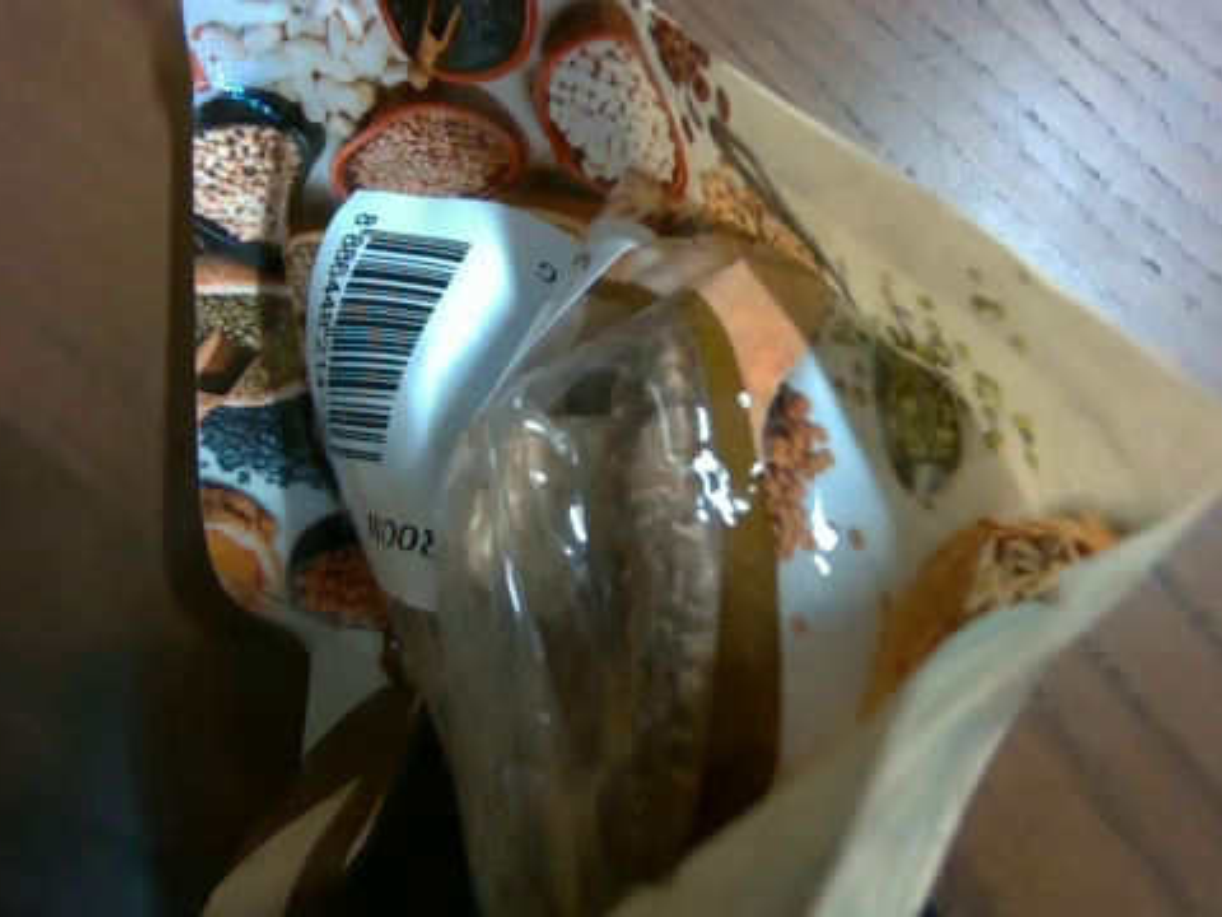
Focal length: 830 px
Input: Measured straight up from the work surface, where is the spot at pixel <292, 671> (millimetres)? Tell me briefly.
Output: It's 0 millimeters up.
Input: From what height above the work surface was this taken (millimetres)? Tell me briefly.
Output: It's 112 millimeters up.
